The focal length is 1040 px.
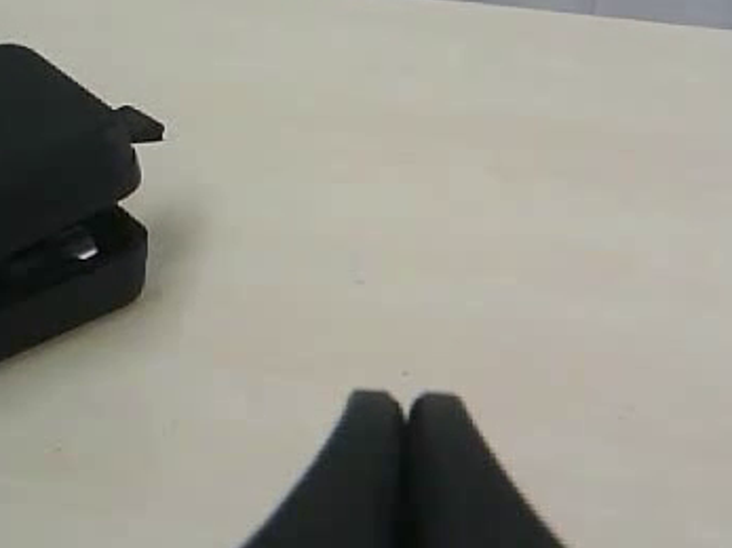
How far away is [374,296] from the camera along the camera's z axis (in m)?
0.411

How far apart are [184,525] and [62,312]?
0.311ft

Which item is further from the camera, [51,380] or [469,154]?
[469,154]

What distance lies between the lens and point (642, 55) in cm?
59.0

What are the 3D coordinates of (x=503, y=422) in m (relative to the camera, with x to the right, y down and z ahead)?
(0.048, 0.051, 0.364)

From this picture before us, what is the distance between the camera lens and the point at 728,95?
0.560 meters

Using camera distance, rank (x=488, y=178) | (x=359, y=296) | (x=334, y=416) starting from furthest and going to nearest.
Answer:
(x=488, y=178), (x=359, y=296), (x=334, y=416)

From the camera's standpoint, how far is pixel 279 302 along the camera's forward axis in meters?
0.405

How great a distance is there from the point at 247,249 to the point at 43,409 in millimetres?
110

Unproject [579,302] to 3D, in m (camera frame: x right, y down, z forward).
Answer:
(0.085, 0.011, 0.417)

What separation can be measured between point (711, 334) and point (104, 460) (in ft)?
0.762

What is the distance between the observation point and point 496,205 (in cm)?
46.5

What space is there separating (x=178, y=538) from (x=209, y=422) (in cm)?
4.7

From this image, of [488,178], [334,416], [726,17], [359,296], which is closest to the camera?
[334,416]

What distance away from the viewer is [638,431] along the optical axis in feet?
1.198

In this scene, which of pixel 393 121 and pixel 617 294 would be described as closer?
pixel 617 294

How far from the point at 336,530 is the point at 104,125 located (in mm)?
299

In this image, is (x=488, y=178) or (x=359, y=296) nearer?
(x=359, y=296)

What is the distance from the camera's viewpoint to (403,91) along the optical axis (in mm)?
540

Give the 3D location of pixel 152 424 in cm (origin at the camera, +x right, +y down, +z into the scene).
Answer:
(-7.1, 5.0, 35.3)

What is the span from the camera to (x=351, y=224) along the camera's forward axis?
44.8 centimetres

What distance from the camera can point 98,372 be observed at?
370 millimetres

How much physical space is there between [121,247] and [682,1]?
0.613 m
